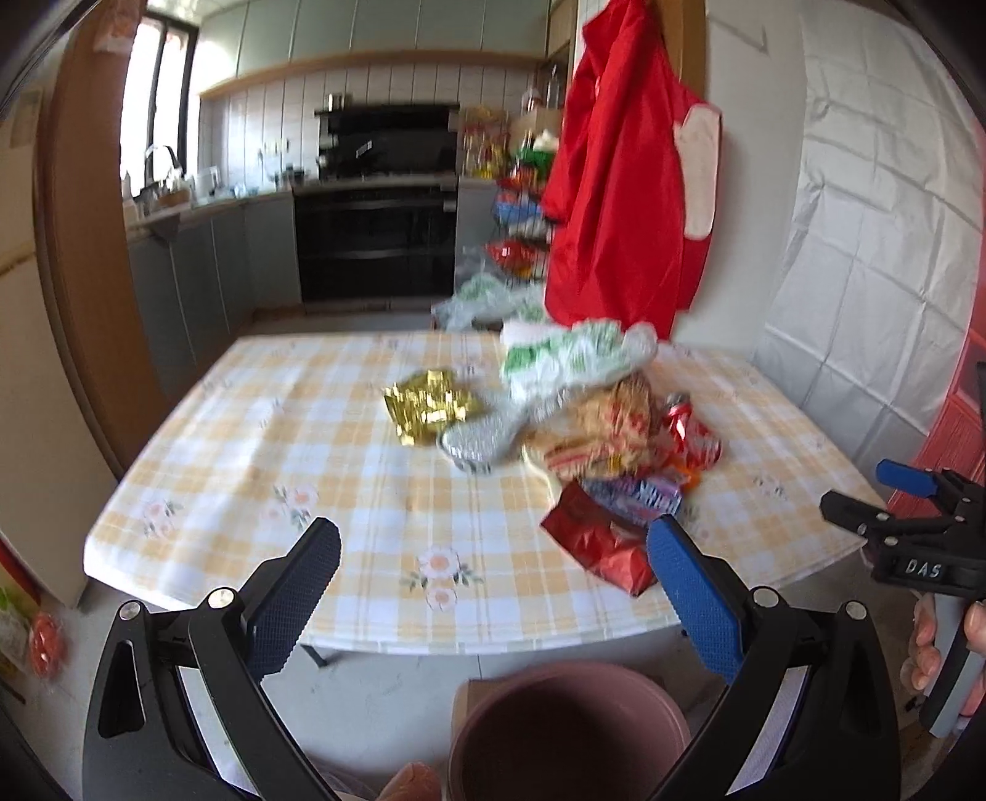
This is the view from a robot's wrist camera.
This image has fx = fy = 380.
If the items were numbered upward starting from the bottom of the picture, which of the red packet at (601, 543) or the gold foil wrapper gets the larger number?
A. the gold foil wrapper
B. the red packet
A. the gold foil wrapper
With y measured downward from the top of the image, whose center has the lower y number, the gold foil wrapper or the red packet at (601, 543)?
A. the gold foil wrapper
B. the red packet
A. the gold foil wrapper
Which should a helper touch first if told to work through the objects from left to right in this photo, the gold foil wrapper or the blue-purple packet at (635, 493)?
A. the gold foil wrapper
B. the blue-purple packet
A. the gold foil wrapper
Which side of the blue-purple packet at (635, 493), right or left as the camera sees it, would you poke so that it slides farther from the gold foil wrapper?
A. right
B. left
B. left
